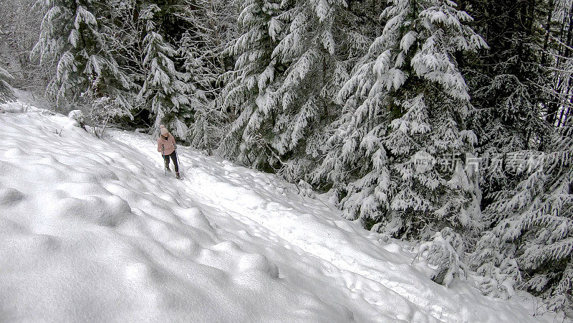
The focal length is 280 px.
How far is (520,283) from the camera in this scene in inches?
291

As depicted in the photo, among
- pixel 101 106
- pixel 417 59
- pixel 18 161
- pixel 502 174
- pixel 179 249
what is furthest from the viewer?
pixel 101 106

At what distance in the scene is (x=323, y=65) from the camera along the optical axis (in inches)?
455

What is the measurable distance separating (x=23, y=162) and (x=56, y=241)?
3055 millimetres

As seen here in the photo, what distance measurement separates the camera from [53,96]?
14.7 m

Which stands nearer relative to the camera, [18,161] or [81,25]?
[18,161]

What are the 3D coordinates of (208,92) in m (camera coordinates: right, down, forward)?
(-4.54, -4.00, 16.42)

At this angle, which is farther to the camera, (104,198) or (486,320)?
(486,320)

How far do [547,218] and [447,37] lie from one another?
17.6 ft

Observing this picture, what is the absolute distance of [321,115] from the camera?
1204 cm

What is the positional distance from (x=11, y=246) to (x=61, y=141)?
741cm

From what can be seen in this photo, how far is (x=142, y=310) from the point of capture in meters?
2.66

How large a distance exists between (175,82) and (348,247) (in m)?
13.2

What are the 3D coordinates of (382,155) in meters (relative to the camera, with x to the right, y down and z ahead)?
(2.71, -0.17, 8.05)

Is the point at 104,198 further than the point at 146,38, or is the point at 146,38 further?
the point at 146,38

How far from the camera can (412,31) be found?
24.4ft

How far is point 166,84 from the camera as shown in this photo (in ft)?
48.7

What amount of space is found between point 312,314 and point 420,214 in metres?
5.84

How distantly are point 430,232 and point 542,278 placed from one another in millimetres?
2817

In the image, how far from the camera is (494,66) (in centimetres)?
1025

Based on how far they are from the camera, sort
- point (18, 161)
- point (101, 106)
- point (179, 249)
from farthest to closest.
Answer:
point (101, 106) > point (18, 161) > point (179, 249)

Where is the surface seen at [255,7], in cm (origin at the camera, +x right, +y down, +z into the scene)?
(-123, -607, 1120)

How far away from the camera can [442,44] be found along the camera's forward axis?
7469 millimetres
